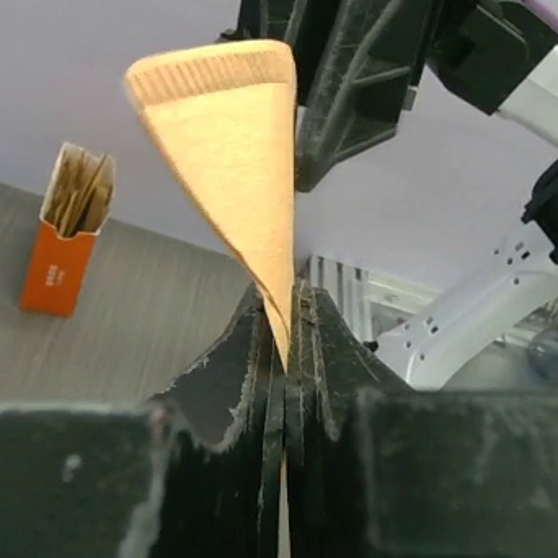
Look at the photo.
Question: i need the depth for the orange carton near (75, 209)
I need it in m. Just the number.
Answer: 0.653

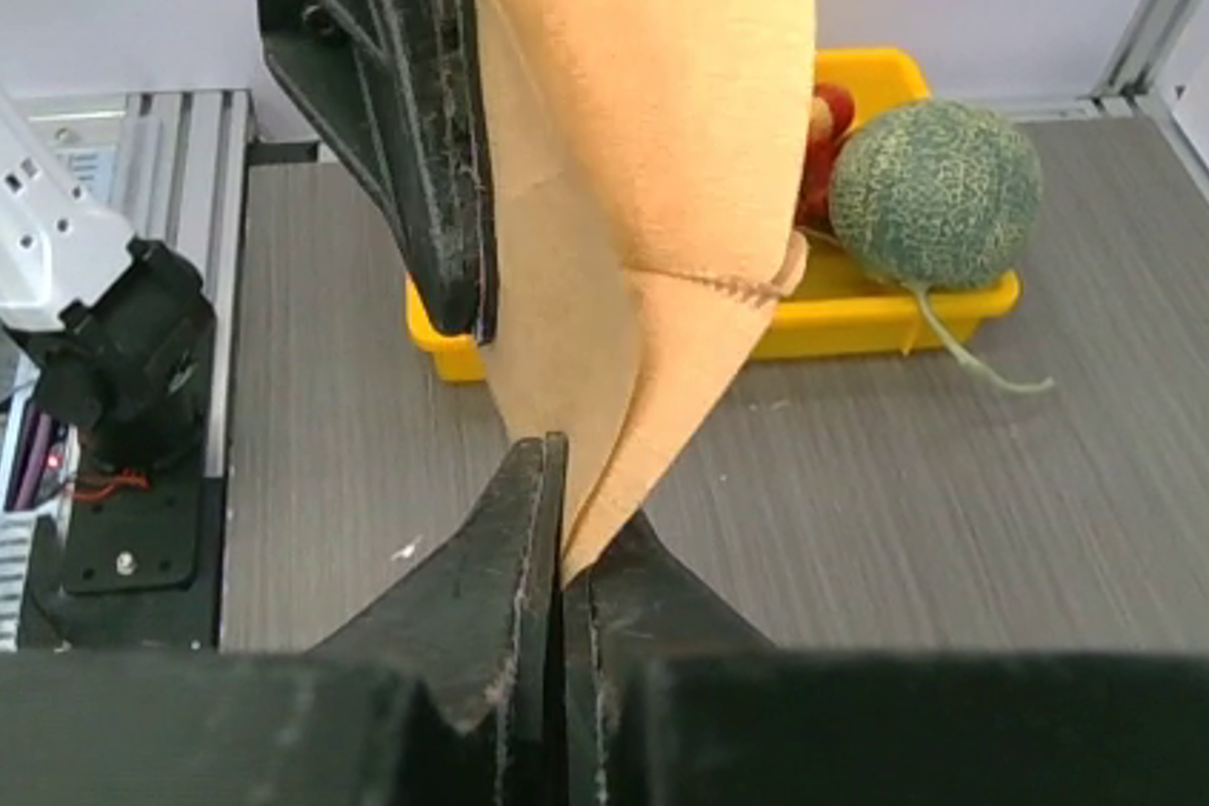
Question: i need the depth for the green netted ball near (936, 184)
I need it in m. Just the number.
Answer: 0.614

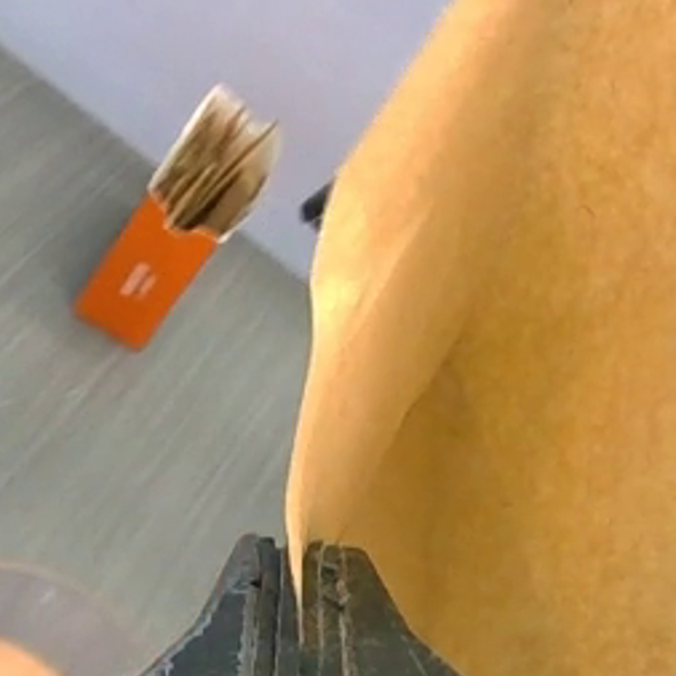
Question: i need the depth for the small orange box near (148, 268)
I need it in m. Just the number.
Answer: 0.675

